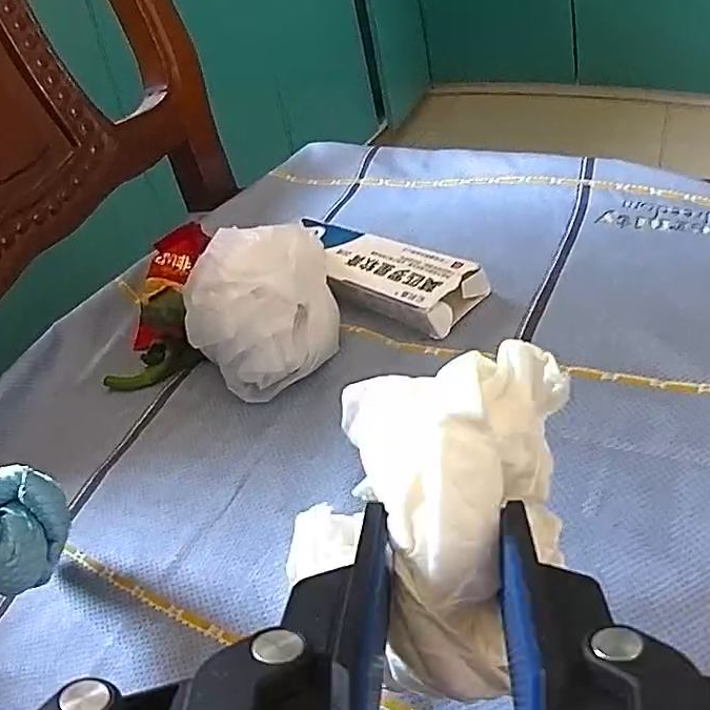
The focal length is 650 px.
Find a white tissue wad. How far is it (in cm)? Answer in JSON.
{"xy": [262, 316], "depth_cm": 26.7}
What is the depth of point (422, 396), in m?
0.127
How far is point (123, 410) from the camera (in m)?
0.305
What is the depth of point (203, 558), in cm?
23.0
